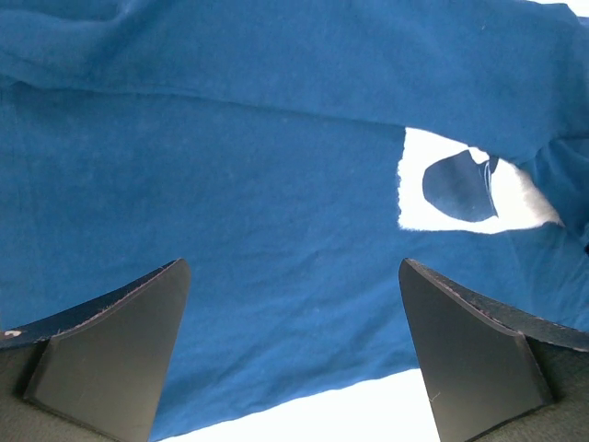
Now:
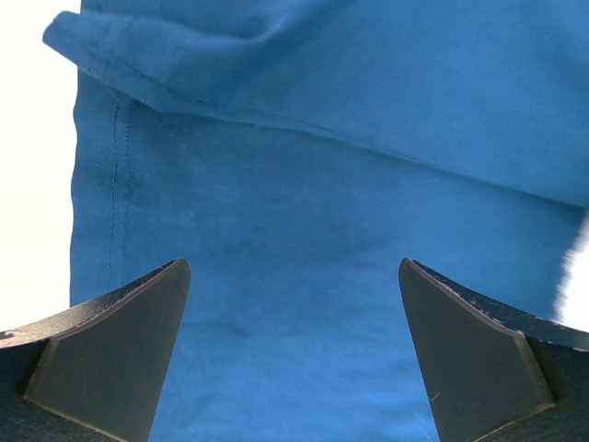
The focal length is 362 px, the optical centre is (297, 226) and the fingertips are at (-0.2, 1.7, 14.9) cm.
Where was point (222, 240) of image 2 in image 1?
[122, 194]
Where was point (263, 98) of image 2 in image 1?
[132, 69]
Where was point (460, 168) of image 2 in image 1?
[301, 107]
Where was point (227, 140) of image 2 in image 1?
[110, 109]
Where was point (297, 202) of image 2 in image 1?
[180, 152]
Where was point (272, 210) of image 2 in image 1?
[161, 162]
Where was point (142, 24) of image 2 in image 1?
[9, 15]
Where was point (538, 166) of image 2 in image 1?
[357, 97]
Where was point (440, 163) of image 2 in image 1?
[285, 105]
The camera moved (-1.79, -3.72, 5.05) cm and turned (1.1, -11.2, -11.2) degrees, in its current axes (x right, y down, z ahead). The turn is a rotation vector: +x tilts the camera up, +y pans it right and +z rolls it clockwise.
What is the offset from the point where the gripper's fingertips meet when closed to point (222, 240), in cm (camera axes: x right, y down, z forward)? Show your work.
In image 1: (122, 194)
Lens distortion: small
Corrected for the turn = (122, 194) rotated by (-1.1, 11.2, 11.2) degrees = (211, 178)
Parallax in y = 178 - 240 = -62 px
Pixels from centre = 178 - 226 = -48 px
Depth = (focal length * move down - pixels from centre * move ahead) / parallax = (362 * (-3.72) - (-48) * 5.05) / (-62) = (-1346.64 - (-242.4)) / (-62) = -1104.24 / (-62) = 17.8 cm
Right of the camera = (x - centre x) * depth / focal length = (222 - 297) * 17.8 / 362 = -3.7 cm
Down from the camera = (y - centre y) * depth / focal length = (240 - 226) * 17.8 / 362 = 0.7 cm
From the fingertips = (right, down, depth) - fingertips = (-3.7, 0.7, 17.8) - (-0.2, 1.7, 14.9) = (-3.5, -1.0, 2.9) cm
Would closing now pinch that exact spot? no
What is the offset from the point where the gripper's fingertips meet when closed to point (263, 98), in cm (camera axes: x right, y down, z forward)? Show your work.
In image 1: (132, 69)
Lens distortion: small
Corrected for the turn = (132, 69) rotated by (-1.1, 11.2, 11.2) degrees = (242, 65)
Parallax in y = 65 - 98 = -33 px
Pixels from centre = 65 - 226 = -161 px
Depth = (focal length * move down - pixels from centre * move ahead) / parallax = (362 * (-3.72) - (-161) * 5.05) / (-33) = (-1346.64 - (-813.05)) / (-33) = -533.59 / (-33) = 16.2 cm
Right of the camera = (x - centre x) * depth / focal length = (263 - 297) * 16.2 / 362 = -1.5 cm
Down from the camera = (y - centre y) * depth / focal length = (98 - 226) * 16.2 / 362 = -5.7 cm
From the fingertips = (right, down, depth) - fingertips = (-1.5, -5.7, 16.2) - (-0.2, 1.7, 14.9) = (-1.3, -7.4, 1.3) cm
Would closing now pinch that exact spot? no
